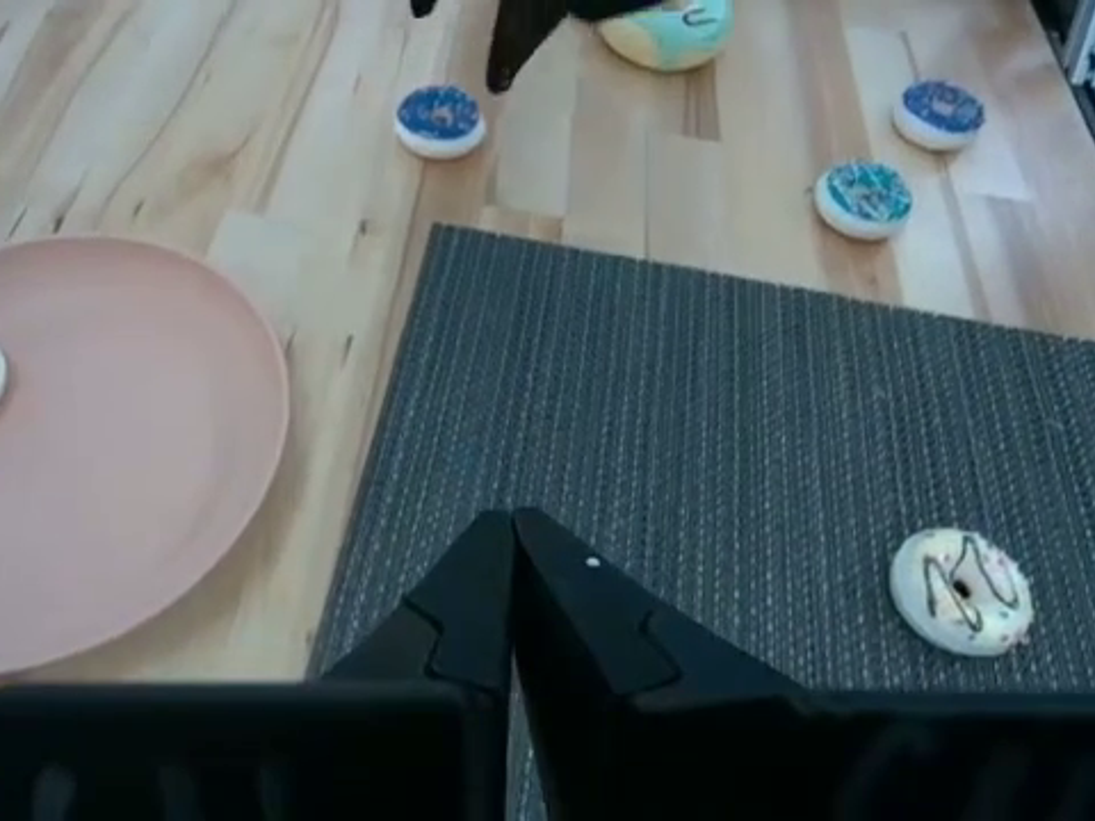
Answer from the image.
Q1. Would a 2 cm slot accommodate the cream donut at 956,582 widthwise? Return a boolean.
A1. false

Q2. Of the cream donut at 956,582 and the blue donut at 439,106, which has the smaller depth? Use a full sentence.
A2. Out of the cream donut at 956,582 and the blue donut at 439,106, closest to the camera is the cream donut.

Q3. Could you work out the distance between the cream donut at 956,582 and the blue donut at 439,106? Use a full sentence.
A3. Going straight from the cream donut at 956,582 to the blue donut at 439,106 covers 33.5 cm.

